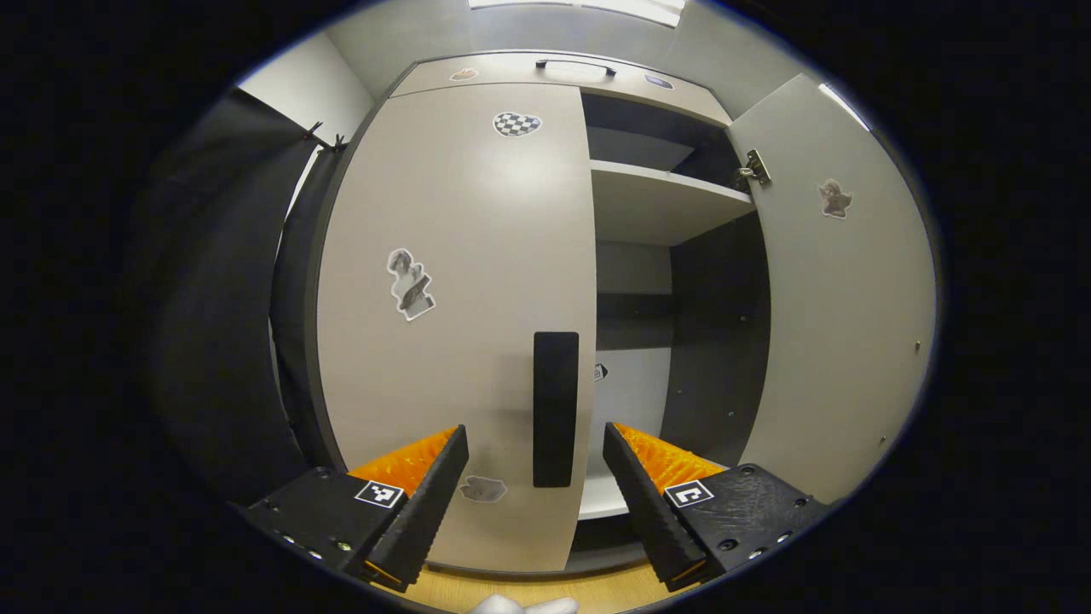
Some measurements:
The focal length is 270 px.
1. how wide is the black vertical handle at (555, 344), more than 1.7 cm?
yes
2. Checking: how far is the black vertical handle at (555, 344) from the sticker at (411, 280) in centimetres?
They're about 12.7 cm apart.
